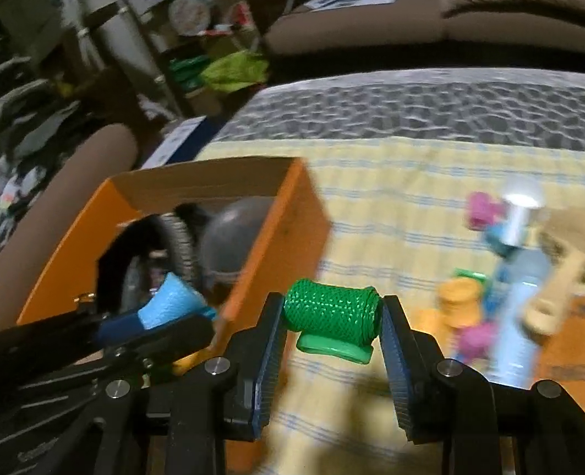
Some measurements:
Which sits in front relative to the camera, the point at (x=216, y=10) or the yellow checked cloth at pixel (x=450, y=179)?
yellow checked cloth at pixel (x=450, y=179)
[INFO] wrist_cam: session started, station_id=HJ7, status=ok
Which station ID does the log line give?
HJ7
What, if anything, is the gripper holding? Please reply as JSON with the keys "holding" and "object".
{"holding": true, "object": "green ribbed cap-like object"}
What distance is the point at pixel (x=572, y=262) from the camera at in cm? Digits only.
17.4
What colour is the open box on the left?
Orange
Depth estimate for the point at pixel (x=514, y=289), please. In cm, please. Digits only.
18.0
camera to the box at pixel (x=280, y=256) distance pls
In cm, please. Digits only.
24.1
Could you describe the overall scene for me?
A table covered with a patterned cloth has an open box on the left and a blurry group of colourful objects on the right. A black robotic gripper reaches in from the bottom of the view. Brown seating and some floral fabric can be seen in the background.
